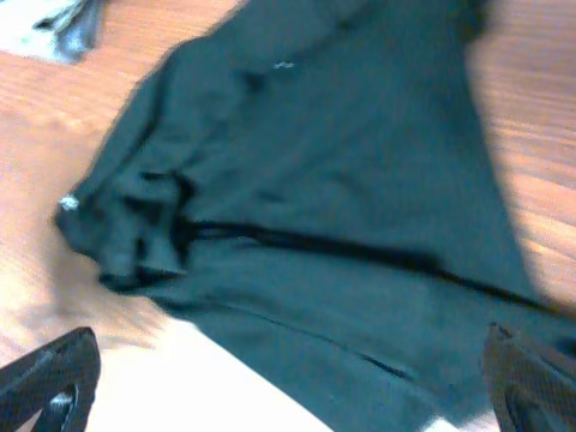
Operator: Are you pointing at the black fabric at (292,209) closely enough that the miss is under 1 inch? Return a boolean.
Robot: False
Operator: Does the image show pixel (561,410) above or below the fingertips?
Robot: Below
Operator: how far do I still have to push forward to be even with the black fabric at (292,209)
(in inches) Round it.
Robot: 9 inches
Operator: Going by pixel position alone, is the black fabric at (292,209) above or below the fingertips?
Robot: Above
